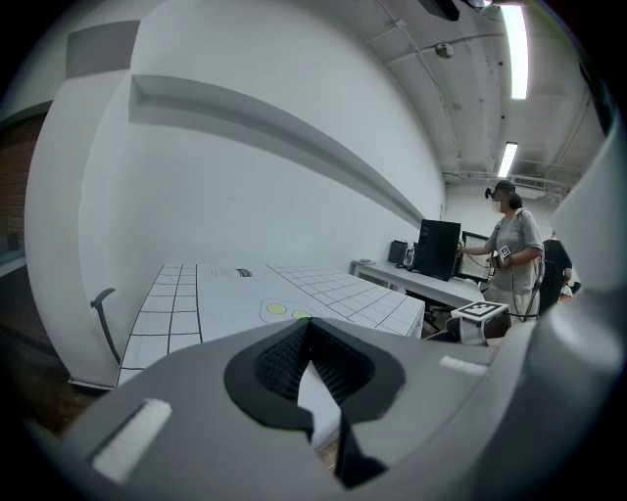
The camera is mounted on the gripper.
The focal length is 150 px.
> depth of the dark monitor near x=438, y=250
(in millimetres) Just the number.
985
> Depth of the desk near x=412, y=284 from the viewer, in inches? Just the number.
32.7
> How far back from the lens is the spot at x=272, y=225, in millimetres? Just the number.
727
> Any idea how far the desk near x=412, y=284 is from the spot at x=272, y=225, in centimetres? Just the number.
91.9
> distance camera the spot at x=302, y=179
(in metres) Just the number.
0.777
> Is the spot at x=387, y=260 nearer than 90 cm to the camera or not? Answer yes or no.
no
